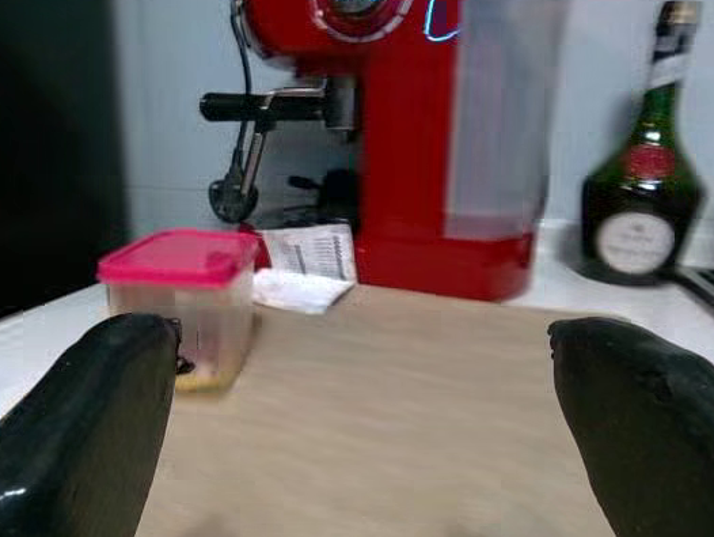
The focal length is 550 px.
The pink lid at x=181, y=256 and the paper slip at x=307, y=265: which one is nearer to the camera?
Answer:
The pink lid.
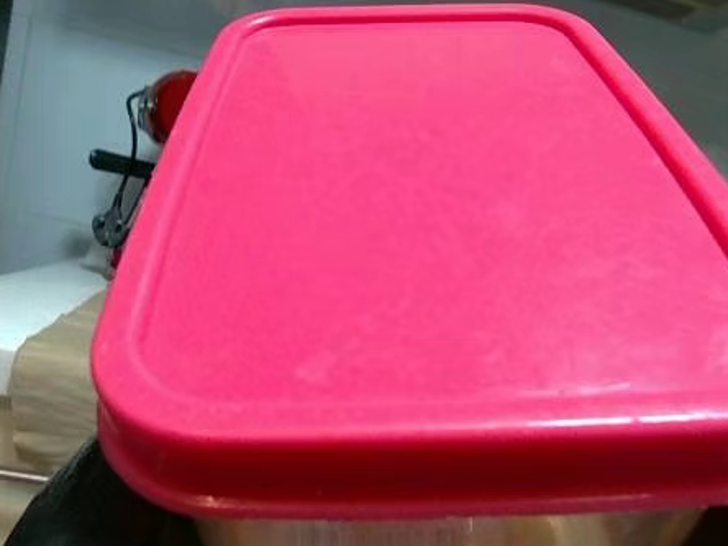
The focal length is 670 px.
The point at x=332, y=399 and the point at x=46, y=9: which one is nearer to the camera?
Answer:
The point at x=332, y=399.
